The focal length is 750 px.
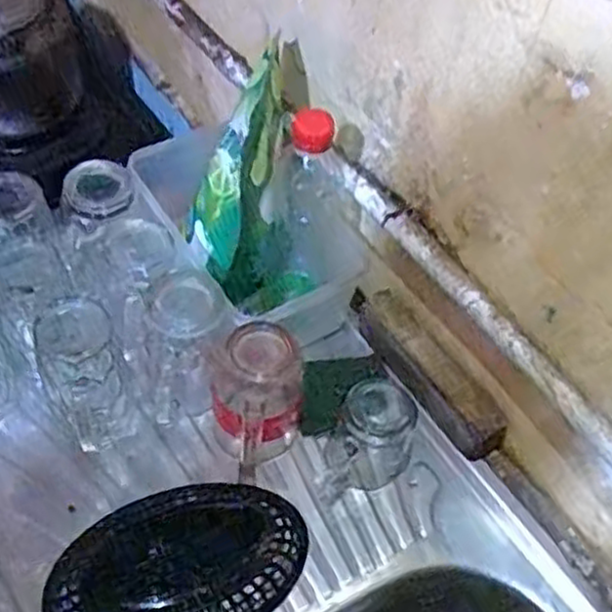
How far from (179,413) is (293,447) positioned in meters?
0.114

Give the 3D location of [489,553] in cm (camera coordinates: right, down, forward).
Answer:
(15.8, 21.4, 63.8)

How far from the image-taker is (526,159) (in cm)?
55.7

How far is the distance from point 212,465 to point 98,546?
0.196 metres

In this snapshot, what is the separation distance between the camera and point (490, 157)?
0.587m

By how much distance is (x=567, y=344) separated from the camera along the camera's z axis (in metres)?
0.586

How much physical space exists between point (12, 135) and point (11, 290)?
1.344 ft

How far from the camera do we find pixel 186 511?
0.601 metres

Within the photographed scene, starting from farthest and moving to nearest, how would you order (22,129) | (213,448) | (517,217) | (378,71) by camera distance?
(22,129)
(213,448)
(378,71)
(517,217)

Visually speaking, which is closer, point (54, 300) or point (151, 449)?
point (54, 300)

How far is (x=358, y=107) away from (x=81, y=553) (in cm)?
45.1

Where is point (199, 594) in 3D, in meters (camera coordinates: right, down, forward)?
(-0.083, 0.227, 0.564)

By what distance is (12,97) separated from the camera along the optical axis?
921 mm

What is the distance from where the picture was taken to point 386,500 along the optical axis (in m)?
0.667

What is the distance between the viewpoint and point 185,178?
80.7cm

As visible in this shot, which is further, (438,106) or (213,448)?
(213,448)

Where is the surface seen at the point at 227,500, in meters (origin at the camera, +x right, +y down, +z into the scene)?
(-0.066, 0.164, 0.617)

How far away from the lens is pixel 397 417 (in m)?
0.644

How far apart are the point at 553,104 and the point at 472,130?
0.266 feet

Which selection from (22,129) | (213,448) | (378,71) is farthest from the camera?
(22,129)

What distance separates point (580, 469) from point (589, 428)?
0.262 ft

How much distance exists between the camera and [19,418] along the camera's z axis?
2.234 feet
